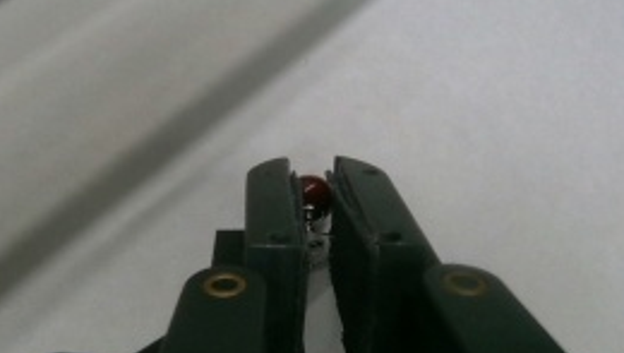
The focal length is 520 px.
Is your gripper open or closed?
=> My gripper is nearly closed, with its fingers around a small item.
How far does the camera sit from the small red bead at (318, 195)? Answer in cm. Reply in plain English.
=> Approximately 9.5 cm.
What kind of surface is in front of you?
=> A plain, pale grey-white surface.
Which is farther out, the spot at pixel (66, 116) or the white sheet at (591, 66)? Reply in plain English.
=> Probably the white sheet at (591, 66).
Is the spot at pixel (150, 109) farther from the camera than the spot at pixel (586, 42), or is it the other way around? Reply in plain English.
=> It's the spot at pixel (586, 42).
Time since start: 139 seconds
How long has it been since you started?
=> It has been 139 seconds since I started.
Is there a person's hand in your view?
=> No, there isn't.
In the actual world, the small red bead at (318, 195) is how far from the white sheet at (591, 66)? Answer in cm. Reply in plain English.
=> 9.8 cm
